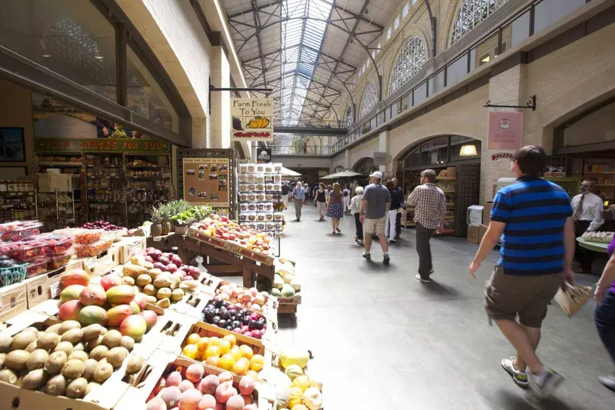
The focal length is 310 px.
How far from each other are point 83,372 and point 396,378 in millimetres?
2228

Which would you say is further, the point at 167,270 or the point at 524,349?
the point at 167,270

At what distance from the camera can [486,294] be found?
8.04ft

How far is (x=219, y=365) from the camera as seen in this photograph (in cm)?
195

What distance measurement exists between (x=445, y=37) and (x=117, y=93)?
1233 centimetres

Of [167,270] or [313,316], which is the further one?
[313,316]

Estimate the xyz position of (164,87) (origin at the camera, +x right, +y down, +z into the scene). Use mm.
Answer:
(-2698, -2209, 5852)

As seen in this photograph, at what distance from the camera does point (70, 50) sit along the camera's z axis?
3.37 meters

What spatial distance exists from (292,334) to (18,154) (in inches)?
343

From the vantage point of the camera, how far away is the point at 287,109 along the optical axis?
42125 millimetres

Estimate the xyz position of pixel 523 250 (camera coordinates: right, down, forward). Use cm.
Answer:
(153, 32, 220)

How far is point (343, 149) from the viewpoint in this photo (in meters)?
26.8

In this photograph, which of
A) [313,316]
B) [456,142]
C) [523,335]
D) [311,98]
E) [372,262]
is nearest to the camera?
[523,335]

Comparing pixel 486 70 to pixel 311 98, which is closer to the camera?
pixel 486 70

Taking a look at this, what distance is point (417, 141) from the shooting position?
521 inches

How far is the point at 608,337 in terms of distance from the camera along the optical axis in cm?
222

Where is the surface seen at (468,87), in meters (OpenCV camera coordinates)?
(4.98, -3.65, 9.61)

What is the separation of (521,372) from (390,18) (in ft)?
61.8

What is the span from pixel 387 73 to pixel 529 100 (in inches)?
462

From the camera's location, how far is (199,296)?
2592 millimetres

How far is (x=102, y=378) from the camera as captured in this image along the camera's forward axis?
54.1 inches

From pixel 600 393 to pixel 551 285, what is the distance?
3.25 ft

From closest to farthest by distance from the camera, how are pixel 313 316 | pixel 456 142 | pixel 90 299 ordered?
pixel 90 299, pixel 313 316, pixel 456 142
